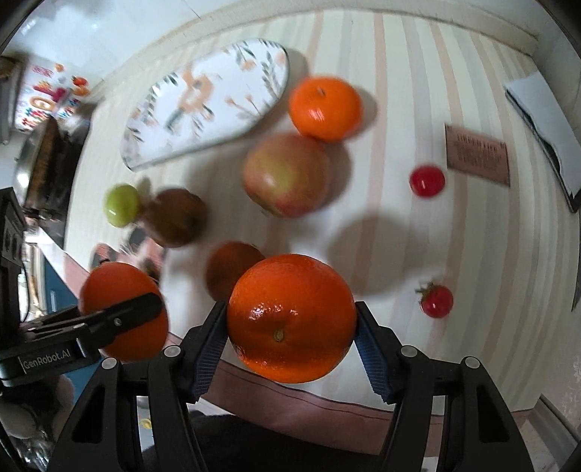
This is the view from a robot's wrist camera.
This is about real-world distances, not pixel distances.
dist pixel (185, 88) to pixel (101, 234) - 298 millimeters
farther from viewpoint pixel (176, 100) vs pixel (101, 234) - pixel (101, 234)
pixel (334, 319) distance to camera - 88 millimeters
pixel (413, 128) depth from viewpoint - 177 millimeters
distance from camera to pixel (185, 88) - 266 millimeters
